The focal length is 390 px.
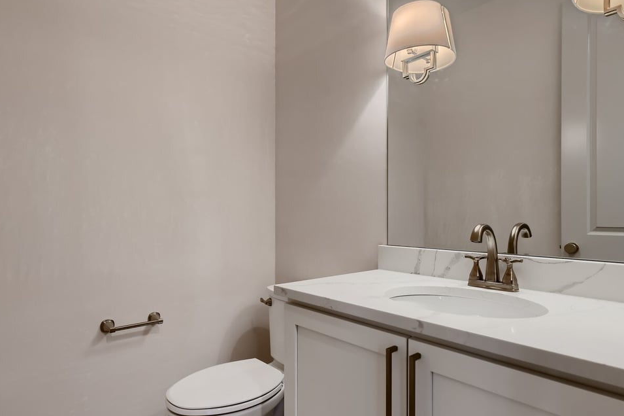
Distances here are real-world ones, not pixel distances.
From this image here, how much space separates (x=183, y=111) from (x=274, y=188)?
611 mm

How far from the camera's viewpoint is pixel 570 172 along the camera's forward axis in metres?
1.09

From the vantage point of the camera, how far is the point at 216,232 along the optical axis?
1913mm

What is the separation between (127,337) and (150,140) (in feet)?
2.73

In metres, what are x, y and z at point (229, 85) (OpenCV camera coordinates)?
(-0.41, -0.61, 1.97)

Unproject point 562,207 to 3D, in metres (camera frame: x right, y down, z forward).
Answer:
(0.70, 0.00, 1.11)

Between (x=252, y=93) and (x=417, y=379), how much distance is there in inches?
65.3

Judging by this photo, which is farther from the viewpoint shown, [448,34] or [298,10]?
[298,10]

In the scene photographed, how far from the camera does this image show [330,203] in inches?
71.5

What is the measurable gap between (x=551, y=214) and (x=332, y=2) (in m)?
1.32

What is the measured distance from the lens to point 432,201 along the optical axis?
143 cm

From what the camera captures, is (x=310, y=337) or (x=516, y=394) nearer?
(x=516, y=394)

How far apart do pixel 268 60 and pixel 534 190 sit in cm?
150

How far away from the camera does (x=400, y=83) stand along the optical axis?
1541 millimetres

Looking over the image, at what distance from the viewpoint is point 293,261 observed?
2024 millimetres

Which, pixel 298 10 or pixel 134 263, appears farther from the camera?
pixel 298 10

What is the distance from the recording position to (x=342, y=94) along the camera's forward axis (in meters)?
1.76

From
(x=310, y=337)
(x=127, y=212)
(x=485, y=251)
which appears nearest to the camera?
(x=310, y=337)

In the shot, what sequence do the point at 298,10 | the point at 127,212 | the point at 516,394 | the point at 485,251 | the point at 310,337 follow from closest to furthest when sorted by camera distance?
the point at 516,394
the point at 310,337
the point at 485,251
the point at 127,212
the point at 298,10

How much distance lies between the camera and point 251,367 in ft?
5.33

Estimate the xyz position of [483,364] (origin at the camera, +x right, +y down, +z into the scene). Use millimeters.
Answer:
(305, 278, 700)

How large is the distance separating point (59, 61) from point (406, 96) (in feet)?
4.33

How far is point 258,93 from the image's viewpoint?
208cm
